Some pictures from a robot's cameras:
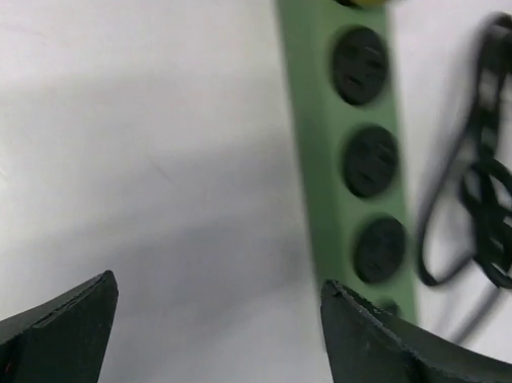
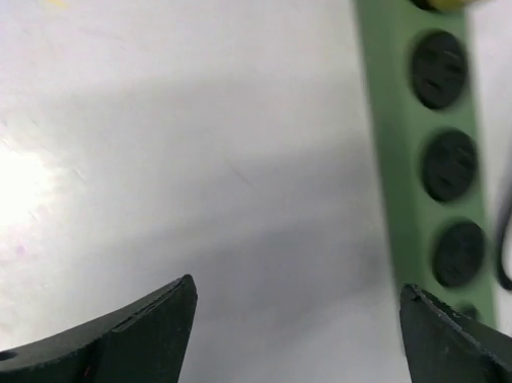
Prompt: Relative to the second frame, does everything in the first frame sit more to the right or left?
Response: left

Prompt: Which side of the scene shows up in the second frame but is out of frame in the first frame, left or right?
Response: left

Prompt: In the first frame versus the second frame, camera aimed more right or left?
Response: right

